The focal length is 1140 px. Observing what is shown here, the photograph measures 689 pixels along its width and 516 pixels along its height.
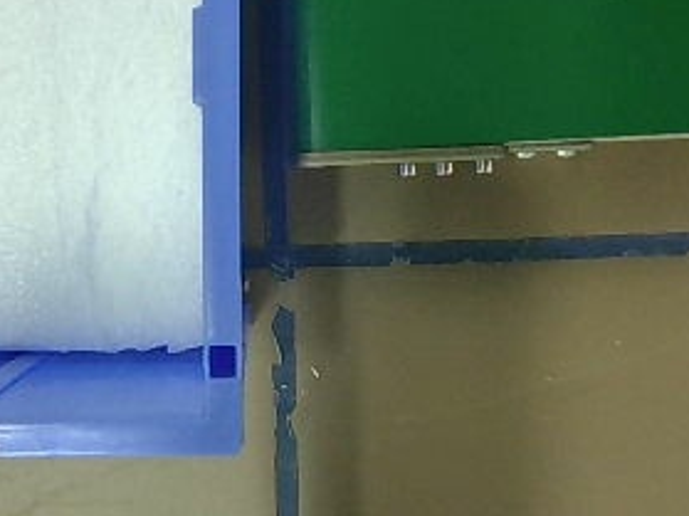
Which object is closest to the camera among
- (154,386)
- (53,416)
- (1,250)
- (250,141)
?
(53,416)

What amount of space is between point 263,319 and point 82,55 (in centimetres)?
13.5

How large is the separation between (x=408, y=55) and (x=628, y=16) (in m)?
0.082

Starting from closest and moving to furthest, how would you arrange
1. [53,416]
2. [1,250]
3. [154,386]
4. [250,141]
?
[53,416] < [154,386] < [1,250] < [250,141]

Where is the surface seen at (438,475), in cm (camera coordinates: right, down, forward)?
(4.1, 9.5, 50.2)

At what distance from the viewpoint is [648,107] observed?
0.426m

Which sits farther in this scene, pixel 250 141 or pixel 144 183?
pixel 250 141

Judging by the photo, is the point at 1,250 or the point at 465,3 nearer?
the point at 465,3

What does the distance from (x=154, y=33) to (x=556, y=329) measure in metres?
0.213

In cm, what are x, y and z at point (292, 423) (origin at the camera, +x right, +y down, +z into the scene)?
(-2.3, 7.2, 49.6)

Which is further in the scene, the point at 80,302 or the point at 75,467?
the point at 75,467

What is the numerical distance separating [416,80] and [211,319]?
0.126 m

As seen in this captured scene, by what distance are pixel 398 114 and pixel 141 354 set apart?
143mm

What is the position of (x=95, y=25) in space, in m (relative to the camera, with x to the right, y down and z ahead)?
(-0.099, -0.092, 0.448)

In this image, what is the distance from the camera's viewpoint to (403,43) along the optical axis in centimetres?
41.9

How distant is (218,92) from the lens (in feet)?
1.156

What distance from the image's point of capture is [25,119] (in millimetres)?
447

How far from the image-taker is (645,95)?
42.6 cm

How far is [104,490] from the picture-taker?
49.1cm

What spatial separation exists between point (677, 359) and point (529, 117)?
5.88 inches

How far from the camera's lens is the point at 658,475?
1.673ft

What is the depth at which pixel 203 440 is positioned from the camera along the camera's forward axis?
0.355 meters

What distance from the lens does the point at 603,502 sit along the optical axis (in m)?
0.509
